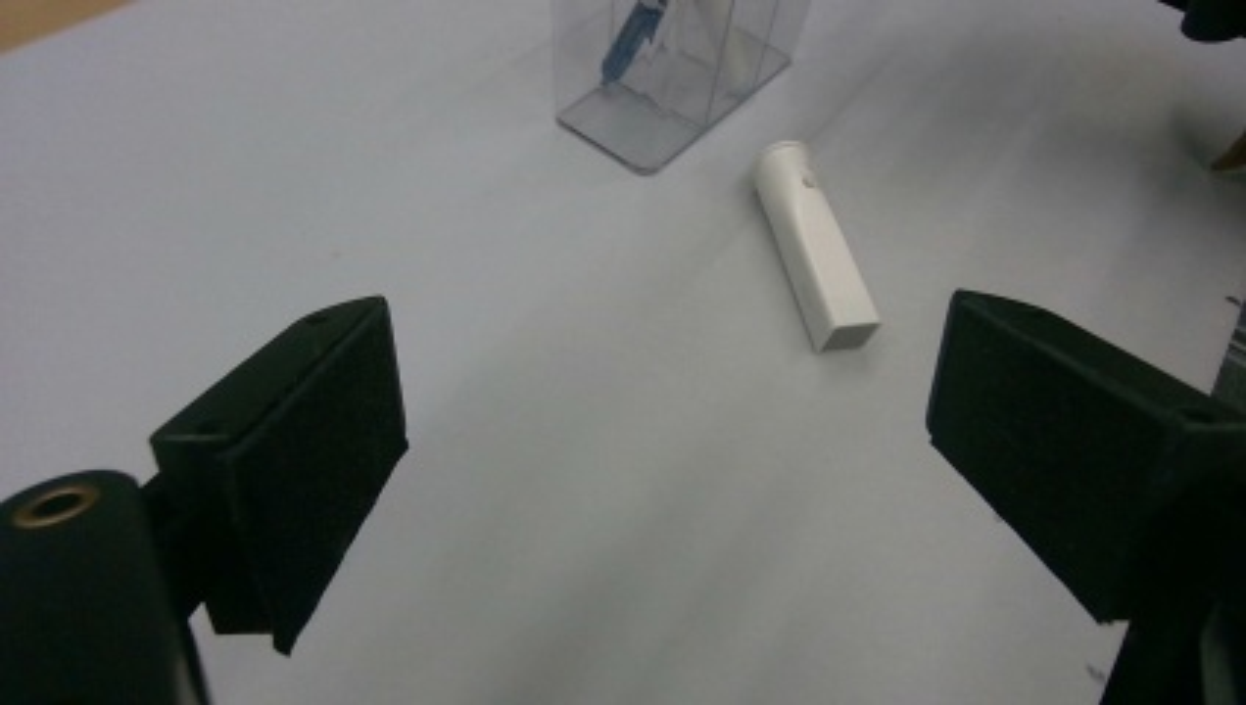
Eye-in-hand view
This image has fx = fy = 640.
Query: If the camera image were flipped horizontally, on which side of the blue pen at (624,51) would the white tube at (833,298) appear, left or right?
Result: Left.
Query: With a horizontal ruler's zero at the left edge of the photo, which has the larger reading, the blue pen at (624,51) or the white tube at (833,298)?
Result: The white tube.
